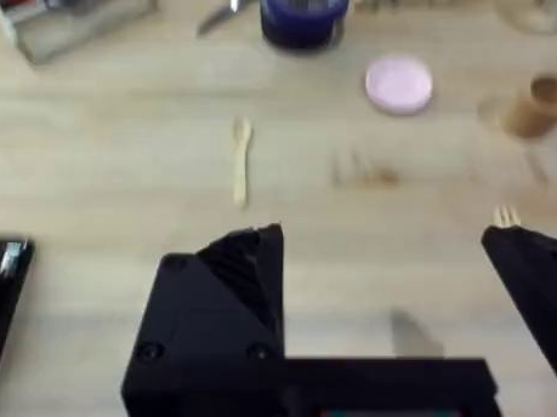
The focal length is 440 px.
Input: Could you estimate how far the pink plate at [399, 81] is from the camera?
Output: 53.4 centimetres
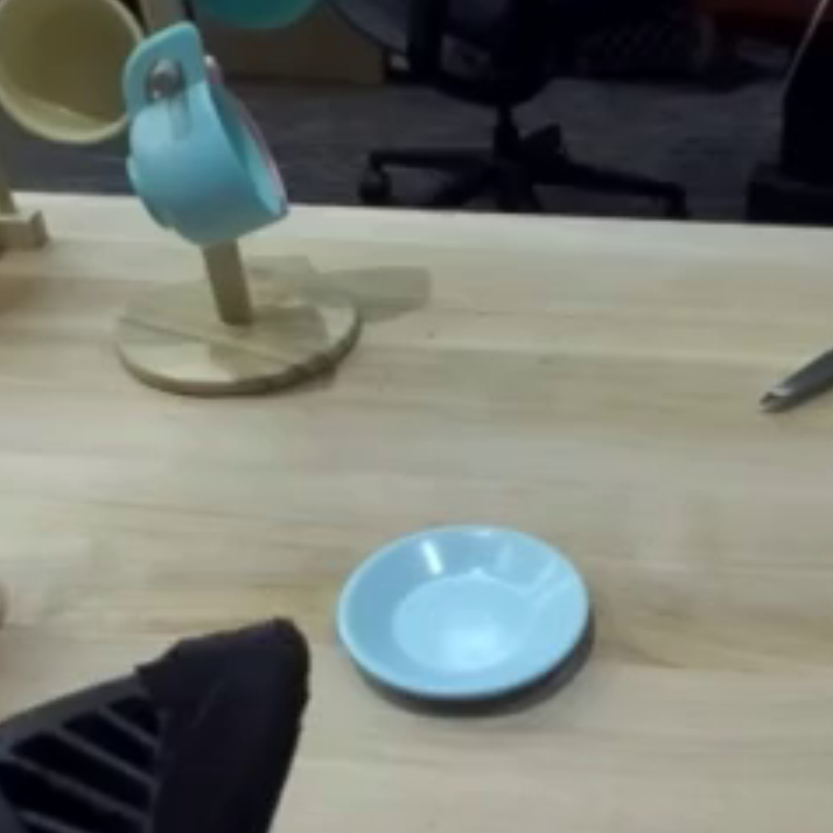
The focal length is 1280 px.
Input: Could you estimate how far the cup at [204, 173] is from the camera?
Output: 44.4 centimetres
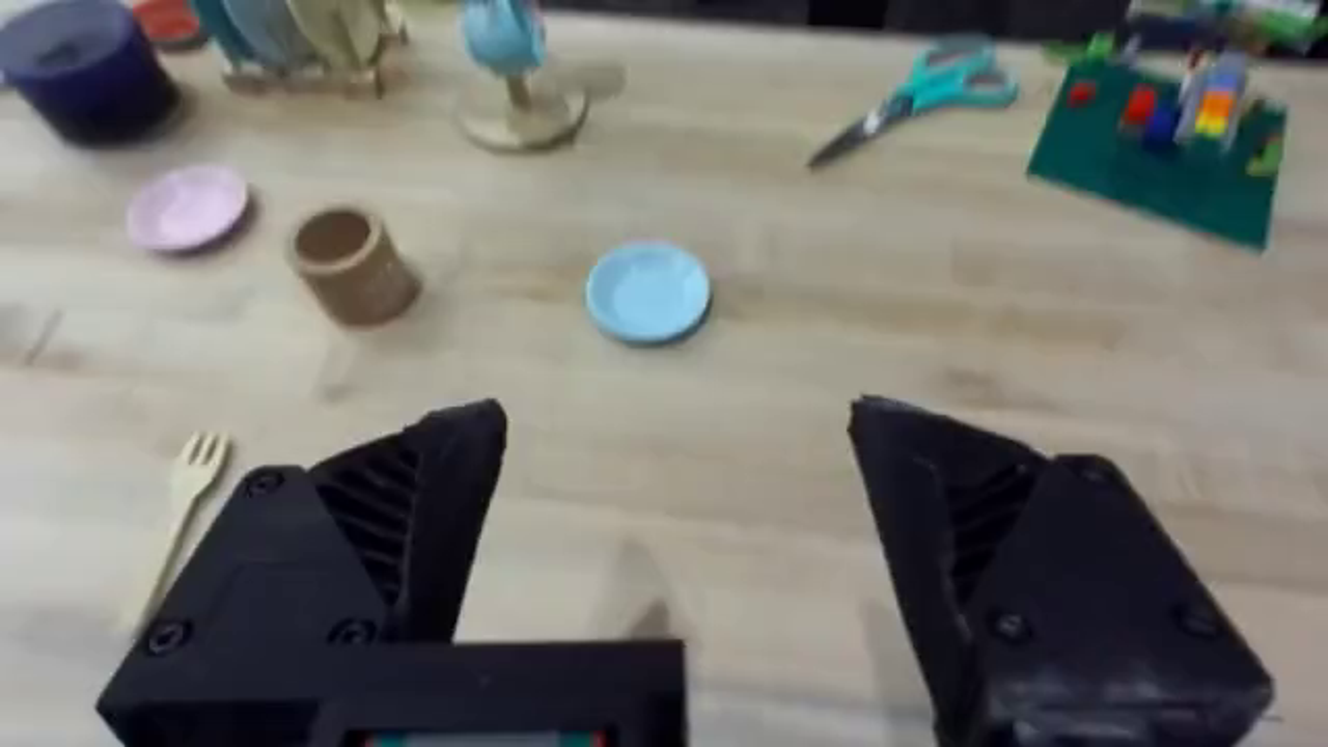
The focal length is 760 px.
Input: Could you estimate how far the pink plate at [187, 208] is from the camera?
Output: 53.4 centimetres
